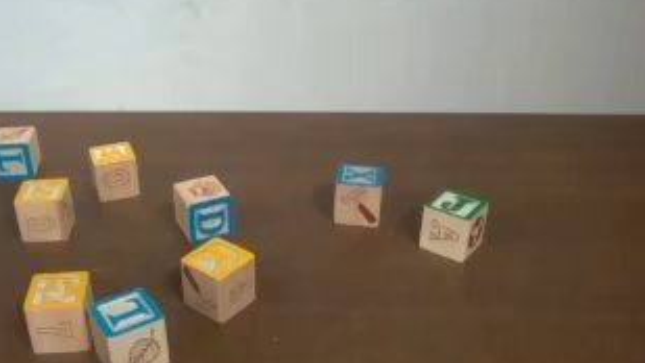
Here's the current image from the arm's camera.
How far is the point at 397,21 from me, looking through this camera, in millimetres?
That's 600 millimetres.
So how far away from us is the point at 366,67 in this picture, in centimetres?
Looks like 61.9 centimetres.
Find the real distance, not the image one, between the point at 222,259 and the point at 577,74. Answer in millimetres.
Approximately 410 millimetres.
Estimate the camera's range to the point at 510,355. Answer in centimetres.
Looks like 36.1 centimetres.
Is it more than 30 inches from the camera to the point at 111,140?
No.
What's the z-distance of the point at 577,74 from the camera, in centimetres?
Roughly 63.5 centimetres from the viewpoint.
